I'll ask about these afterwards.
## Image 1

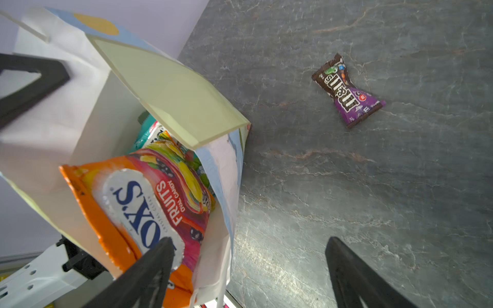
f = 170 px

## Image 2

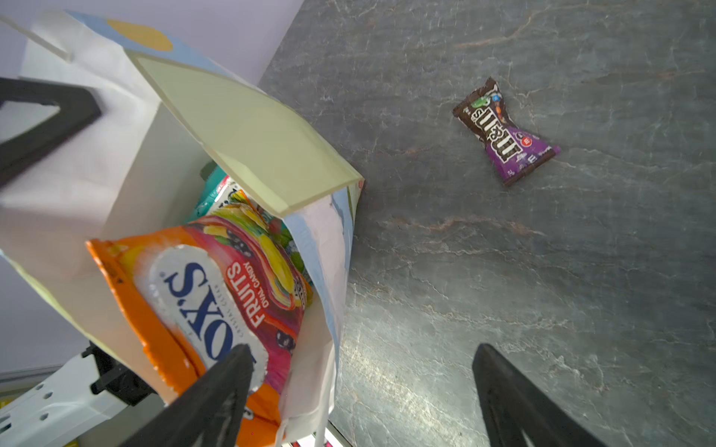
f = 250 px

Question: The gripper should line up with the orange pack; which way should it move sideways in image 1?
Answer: left

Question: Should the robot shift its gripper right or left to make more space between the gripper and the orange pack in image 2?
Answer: right

